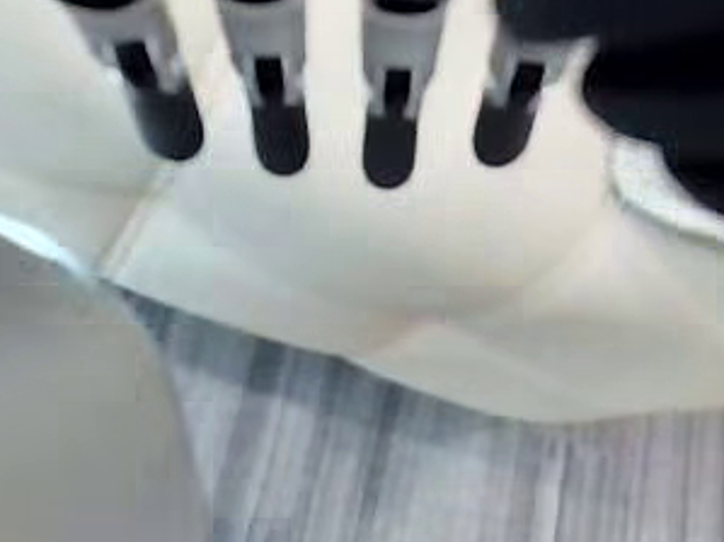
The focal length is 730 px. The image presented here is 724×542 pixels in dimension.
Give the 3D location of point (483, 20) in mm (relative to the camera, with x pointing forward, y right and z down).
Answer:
(325, 53, -109)

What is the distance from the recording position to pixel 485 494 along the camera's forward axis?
0.73m

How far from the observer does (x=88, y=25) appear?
0.13m

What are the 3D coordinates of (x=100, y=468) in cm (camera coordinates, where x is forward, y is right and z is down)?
(17.3, -6.2, 4.7)

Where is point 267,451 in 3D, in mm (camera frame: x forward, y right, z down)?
(645, -84, 161)

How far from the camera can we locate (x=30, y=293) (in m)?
0.17

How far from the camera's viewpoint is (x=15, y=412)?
0.16 metres

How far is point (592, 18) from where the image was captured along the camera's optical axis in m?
0.08

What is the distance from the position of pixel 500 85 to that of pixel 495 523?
2.117 ft

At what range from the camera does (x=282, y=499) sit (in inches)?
25.18

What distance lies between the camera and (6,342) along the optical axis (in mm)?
162

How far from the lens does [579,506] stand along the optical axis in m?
0.77

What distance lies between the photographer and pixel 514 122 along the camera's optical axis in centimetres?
17.4

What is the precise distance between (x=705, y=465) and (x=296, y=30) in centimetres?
87.1
